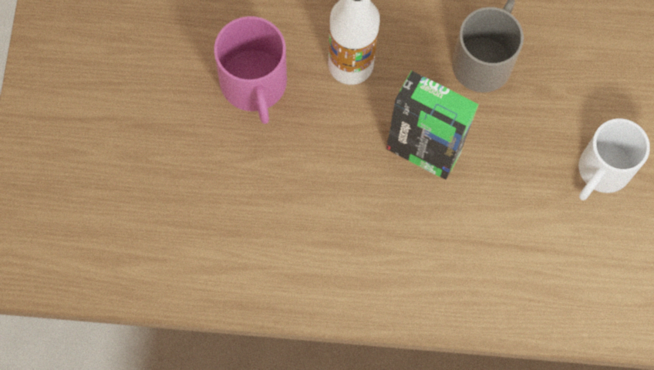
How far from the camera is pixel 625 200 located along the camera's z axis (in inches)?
62.15

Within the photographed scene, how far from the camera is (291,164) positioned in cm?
158.6

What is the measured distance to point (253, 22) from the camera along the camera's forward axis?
1.55 meters

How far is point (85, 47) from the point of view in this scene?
1631 millimetres

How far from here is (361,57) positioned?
1541 millimetres

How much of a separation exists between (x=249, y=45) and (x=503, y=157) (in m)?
0.36

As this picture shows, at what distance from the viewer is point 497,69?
1550 mm

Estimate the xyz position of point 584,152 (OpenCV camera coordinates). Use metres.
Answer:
(0.327, -0.042, 1.563)

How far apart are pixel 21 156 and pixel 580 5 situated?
766 mm

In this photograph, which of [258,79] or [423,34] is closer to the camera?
[258,79]

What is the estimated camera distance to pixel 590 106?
5.305ft

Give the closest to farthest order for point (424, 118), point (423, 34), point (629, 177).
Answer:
point (424, 118) → point (629, 177) → point (423, 34)

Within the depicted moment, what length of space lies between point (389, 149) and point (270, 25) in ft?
0.73

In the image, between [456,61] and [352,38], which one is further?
[456,61]

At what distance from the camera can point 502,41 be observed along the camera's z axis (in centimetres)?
162.6

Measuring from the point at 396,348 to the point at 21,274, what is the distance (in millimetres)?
849

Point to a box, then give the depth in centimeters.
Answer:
[429, 124], 144.2 centimeters

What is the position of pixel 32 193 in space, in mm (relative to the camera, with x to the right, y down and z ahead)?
(-374, 11, 1568)
